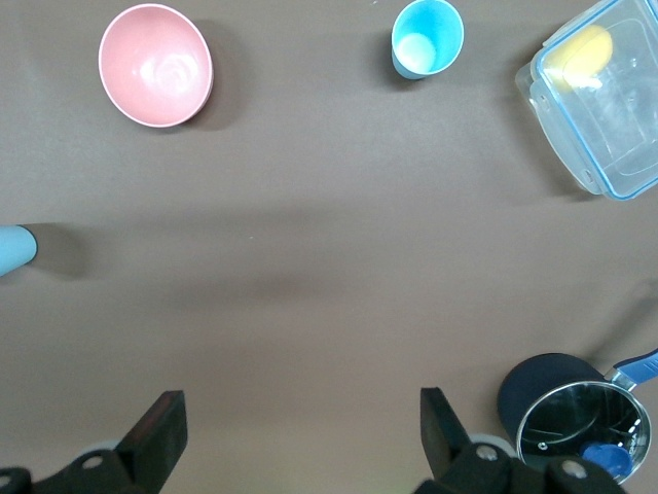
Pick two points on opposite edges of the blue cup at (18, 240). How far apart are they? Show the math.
Physical span: about 5.7 cm
Opposite edges: (18, 225), (18, 267)
Span in the image = 267 - 225 = 42 px
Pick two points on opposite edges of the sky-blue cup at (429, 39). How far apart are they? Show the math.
Physical span: about 8.2 cm
Opposite edges: (392, 39), (463, 39)
Span in the image = 463 - 392 = 71 px
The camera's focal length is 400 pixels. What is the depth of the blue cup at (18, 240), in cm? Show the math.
Distance = focal length * physical span / span in the image = 400 * 5.7 / 42 = 54.3 cm
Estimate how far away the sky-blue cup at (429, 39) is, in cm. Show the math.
Distance = focal length * physical span / span in the image = 400 * 8.2 / 71 = 46.2 cm
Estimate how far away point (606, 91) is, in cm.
46.2
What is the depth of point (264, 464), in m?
0.643
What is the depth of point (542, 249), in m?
0.547
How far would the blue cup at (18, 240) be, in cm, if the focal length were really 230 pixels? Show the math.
Distance = focal length * physical span / span in the image = 230 * 5.7 / 42 = 31.2 cm
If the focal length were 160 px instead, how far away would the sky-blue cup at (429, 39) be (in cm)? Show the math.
Distance = focal length * physical span / span in the image = 160 * 8.2 / 71 = 18.5 cm
